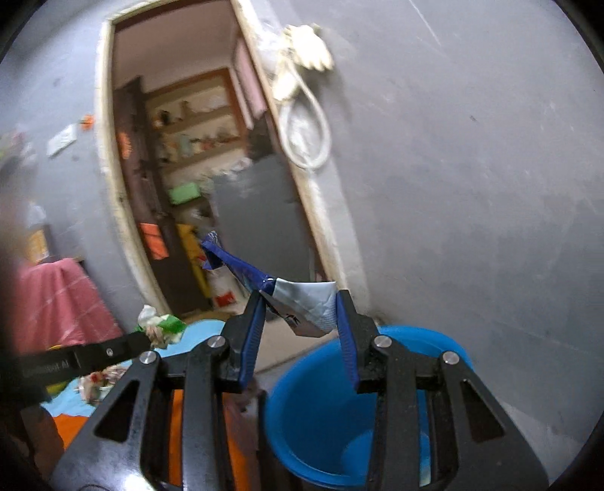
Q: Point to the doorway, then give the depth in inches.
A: (196, 188), 69.1 inches
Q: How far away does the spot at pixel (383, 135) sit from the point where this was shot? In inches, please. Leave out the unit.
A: 21.7
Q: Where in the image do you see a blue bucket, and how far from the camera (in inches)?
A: (321, 407), 12.7 inches
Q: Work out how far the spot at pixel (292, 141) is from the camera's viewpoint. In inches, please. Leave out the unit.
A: 32.3
